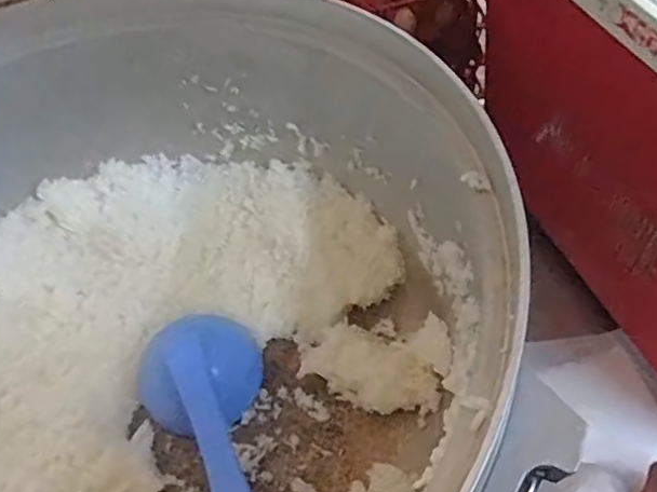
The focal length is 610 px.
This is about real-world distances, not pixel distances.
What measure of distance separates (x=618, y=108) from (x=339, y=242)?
0.821 feet

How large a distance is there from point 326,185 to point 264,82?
9.4 cm

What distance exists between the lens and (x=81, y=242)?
518 millimetres

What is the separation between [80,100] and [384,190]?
0.252 meters

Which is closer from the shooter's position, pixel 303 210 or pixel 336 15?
pixel 336 15

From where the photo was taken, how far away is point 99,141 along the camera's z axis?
53.3 centimetres

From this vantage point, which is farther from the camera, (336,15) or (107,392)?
(107,392)

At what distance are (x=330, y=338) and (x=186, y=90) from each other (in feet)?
0.741

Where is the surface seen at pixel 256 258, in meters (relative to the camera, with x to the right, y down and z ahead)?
(-0.060, 0.011, 0.526)

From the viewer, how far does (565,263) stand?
0.677 metres

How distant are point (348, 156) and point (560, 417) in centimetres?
28.2

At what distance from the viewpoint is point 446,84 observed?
34.7 centimetres

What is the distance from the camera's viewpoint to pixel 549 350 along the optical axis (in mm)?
653

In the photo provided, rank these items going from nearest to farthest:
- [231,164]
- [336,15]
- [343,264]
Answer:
1. [336,15]
2. [343,264]
3. [231,164]

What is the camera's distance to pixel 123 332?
0.509 meters

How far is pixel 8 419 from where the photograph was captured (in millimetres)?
447

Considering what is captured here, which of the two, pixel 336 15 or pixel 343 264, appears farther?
pixel 343 264

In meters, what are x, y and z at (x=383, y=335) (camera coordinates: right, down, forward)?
(0.045, 0.073, 0.494)

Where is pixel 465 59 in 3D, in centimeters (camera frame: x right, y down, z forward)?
(16.5, -22.3, 73.4)

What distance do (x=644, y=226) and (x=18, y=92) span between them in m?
0.514

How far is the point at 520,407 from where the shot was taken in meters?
0.239

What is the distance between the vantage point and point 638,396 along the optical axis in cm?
60.8

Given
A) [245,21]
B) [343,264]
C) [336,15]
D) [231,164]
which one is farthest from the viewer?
[231,164]
